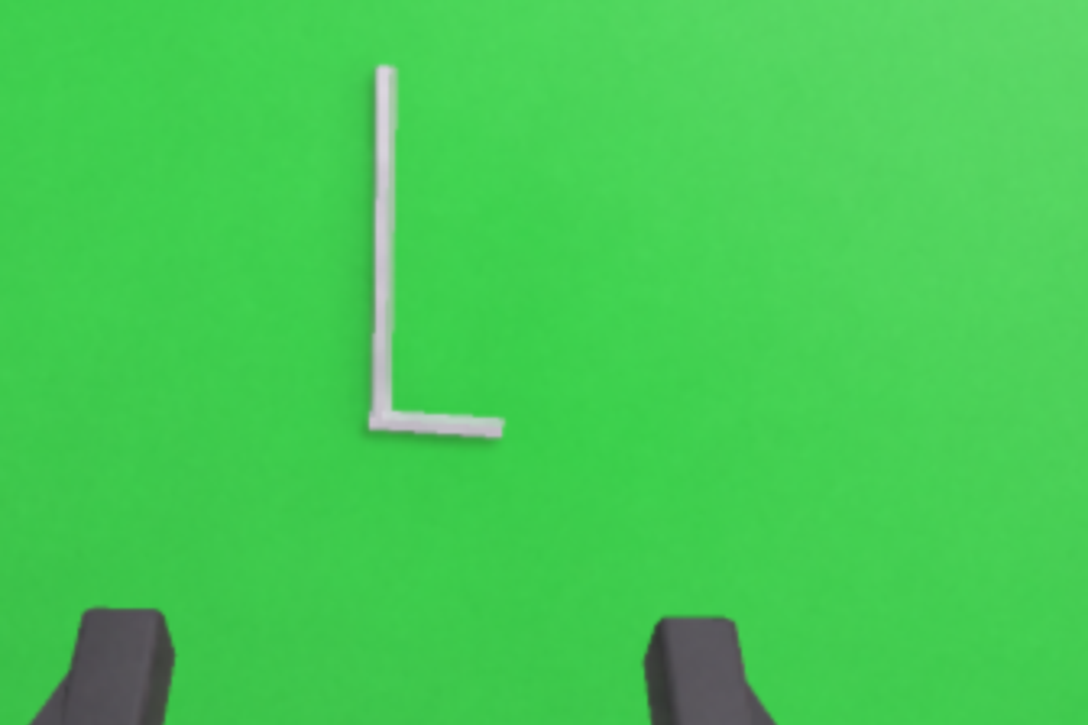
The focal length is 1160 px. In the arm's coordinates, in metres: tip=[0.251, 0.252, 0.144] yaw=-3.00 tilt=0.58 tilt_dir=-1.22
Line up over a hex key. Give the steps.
Hex key: at (386, 279)
Where the gripper would land: (482, 387)
Offset right in the image ≈ -0.017 m
Offset up in the image ≈ 0.020 m
Image right, in the arm's axes = (cos(yaw), sin(yaw)) = (cos(-3.00), sin(-3.00)) = (-0.990, -0.141)
Image up, in the arm's axes = (-sin(yaw), cos(yaw)) = (0.141, -0.990)
Move = offset right * image right + offset up * image up = -0.017 * (-0.990, -0.141) + 0.020 * (0.141, -0.990) = (0.020, -0.017) m
Goal = tip + move = (0.251, 0.252) + (0.020, -0.017) = (0.271, 0.235) m
Length of the move = sqrt(0.020^2 + (-0.017)^2) = 0.026 m
Lined up before moving (within 0.02 m)? 0.026 >= 0.02, so no
